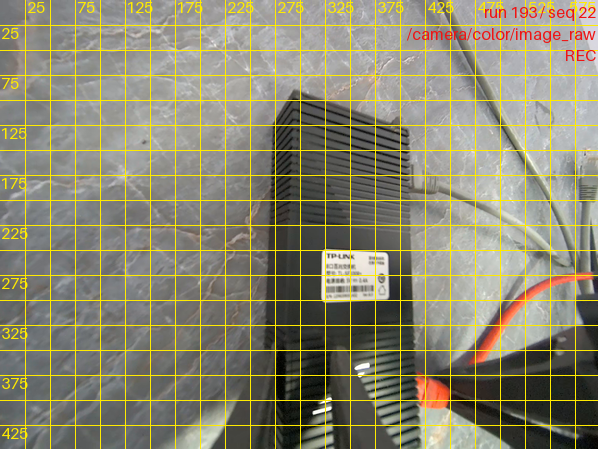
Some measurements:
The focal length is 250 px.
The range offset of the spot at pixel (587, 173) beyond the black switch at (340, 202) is 0.140m.
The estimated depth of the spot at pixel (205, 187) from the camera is 0.110m.
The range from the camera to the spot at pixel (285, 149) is 0.106m.
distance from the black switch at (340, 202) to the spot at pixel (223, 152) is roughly 0.057m
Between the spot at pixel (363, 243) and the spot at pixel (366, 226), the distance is 0.007m.
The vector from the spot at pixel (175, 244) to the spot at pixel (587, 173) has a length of 0.368m.
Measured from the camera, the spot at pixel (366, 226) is 0.111m away.
